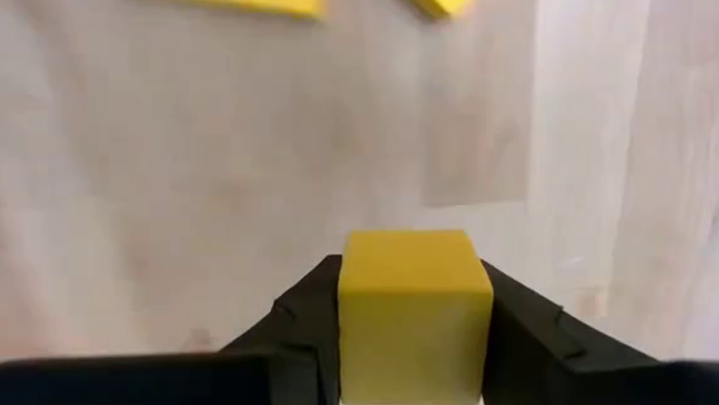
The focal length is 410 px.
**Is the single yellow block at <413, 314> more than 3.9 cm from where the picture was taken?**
Yes

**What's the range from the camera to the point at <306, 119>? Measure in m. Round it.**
0.17

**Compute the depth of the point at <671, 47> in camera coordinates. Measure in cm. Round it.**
16

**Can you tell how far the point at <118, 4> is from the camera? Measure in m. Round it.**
0.16

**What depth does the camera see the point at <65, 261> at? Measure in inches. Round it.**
8

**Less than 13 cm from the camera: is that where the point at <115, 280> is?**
No

